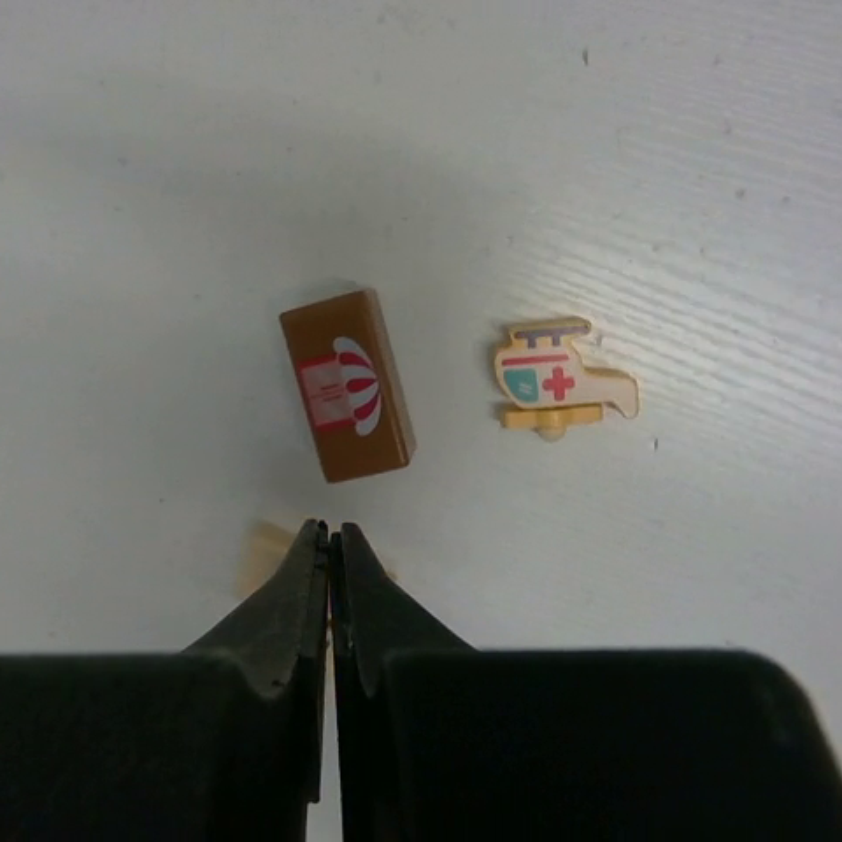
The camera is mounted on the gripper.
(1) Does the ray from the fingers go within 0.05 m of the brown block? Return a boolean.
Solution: True
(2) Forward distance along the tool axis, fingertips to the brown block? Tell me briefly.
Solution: Around 0.085 m to go.
